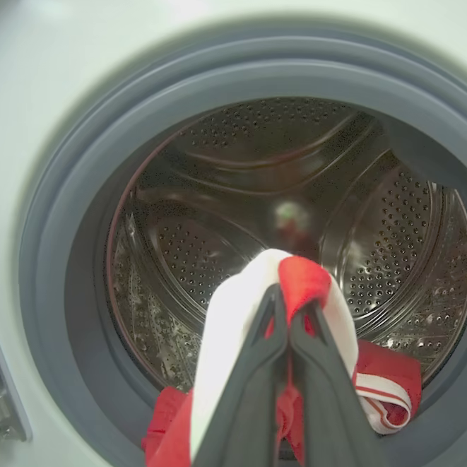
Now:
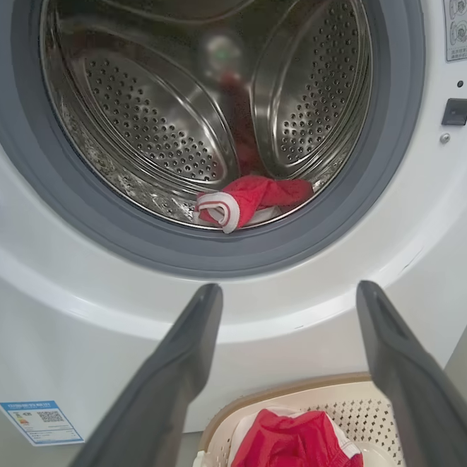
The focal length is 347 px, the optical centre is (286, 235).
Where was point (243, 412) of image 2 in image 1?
out of view
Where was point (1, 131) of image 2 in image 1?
[43, 367]
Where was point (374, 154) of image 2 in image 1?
out of view
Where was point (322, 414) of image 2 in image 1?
out of view
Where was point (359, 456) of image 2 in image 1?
out of view
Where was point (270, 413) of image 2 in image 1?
out of view
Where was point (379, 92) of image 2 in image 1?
out of view
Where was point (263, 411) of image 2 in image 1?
out of view
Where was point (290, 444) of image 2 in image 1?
out of view
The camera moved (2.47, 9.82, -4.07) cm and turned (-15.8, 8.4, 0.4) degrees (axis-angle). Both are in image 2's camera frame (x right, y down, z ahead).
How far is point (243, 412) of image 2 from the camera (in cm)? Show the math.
Same point in image 1: out of view, so can't triangulate
Depth by eye ≈ 38.5 cm
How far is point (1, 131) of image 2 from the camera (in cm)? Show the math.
Same point in image 1: (43, 367)
Lens distortion: too large to triangulate
Depth by eye ≈ 23.4 cm
